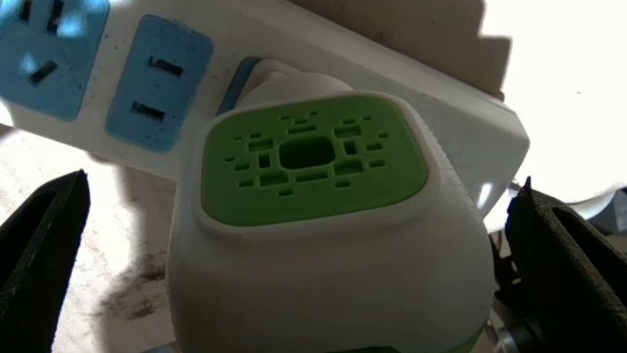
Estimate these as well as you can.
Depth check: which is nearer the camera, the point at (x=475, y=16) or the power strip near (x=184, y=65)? power strip near (x=184, y=65)
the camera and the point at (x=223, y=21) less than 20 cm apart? Yes.
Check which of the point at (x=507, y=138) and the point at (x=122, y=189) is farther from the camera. point at (x=122, y=189)
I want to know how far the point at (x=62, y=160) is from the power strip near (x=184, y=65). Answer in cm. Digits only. 6.9
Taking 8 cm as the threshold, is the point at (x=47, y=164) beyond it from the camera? Yes.
